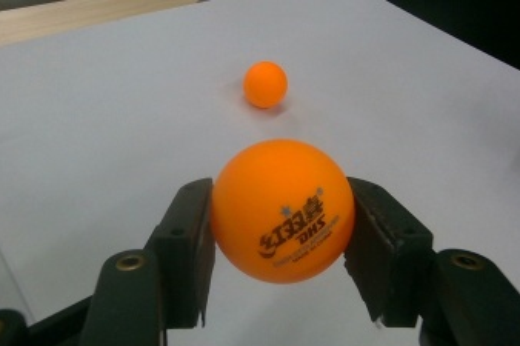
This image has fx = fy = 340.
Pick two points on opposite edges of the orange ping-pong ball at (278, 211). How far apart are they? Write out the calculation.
Real size ≈ 3.4 cm
Edge pixels: (211, 211), (354, 211)
Size in pixels = 354 - 211 = 143 px
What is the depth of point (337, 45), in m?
0.41
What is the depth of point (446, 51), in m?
0.45
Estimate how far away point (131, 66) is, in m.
0.31
